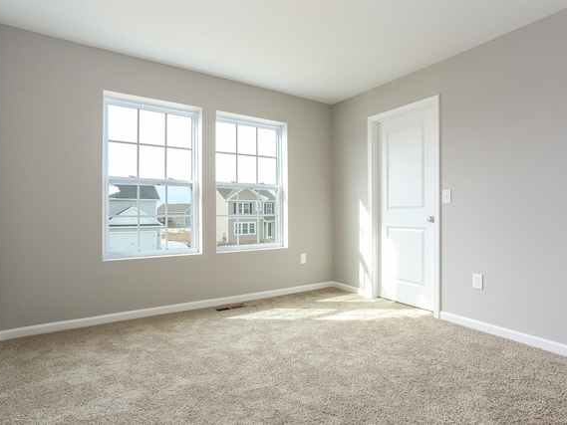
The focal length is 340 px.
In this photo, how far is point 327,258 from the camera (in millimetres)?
4641

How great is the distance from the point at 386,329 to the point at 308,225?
6.07 ft

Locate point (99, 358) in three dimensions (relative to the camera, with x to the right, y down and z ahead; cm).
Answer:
(-128, 102, 237)

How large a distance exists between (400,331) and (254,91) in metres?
3.02

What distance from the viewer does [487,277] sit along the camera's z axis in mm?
2881

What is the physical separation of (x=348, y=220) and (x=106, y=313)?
2.91 metres

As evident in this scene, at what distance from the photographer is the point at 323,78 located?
3725 millimetres

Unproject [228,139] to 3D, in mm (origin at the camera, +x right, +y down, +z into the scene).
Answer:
(-641, -851, 3972)

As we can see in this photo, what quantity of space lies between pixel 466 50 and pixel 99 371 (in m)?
3.84

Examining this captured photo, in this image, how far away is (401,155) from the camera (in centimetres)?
375

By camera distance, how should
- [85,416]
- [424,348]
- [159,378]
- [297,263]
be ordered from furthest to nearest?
[297,263]
[424,348]
[159,378]
[85,416]

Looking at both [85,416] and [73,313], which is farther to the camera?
[73,313]

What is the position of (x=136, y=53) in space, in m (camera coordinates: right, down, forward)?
(-1.38, -1.50, 3.19)

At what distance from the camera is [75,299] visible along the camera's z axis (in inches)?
118

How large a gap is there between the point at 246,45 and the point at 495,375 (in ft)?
10.3

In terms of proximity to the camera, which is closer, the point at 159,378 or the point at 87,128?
the point at 159,378

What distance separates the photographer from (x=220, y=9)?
248 centimetres

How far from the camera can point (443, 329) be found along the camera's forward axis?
2.92m

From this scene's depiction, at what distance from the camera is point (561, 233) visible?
243cm

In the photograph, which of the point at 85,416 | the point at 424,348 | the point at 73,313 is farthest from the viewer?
the point at 73,313

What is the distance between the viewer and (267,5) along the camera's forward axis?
243 centimetres

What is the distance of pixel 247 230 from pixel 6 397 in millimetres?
2614

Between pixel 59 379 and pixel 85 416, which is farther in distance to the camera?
pixel 59 379
